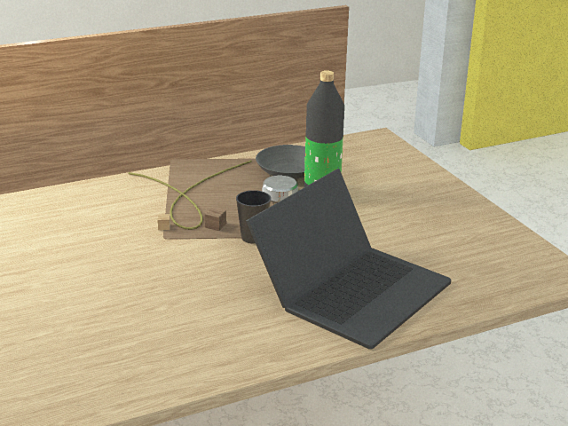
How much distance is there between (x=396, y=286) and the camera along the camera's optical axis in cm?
192.4

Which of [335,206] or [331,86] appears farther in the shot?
[331,86]

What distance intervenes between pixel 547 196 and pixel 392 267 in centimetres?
224.3

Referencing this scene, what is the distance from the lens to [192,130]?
2.728m

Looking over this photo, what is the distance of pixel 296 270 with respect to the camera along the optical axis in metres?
1.890

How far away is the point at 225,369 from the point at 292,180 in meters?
0.706

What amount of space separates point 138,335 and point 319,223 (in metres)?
0.443

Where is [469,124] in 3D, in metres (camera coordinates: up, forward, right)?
(0.409, 4.401, 0.861)

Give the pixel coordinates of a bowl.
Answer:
(283, 161)

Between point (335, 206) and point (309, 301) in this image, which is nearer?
point (309, 301)

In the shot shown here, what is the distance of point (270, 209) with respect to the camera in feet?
6.135

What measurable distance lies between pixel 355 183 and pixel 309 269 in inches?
19.85

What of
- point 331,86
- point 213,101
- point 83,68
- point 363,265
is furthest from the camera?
point 213,101

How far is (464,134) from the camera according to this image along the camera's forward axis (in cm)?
445.4

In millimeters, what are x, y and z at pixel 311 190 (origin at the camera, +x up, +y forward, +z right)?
(47, 1962, 56)

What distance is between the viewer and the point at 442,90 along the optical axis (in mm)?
4348

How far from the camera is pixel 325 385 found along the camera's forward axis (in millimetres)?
2883

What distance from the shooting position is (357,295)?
189.0 centimetres
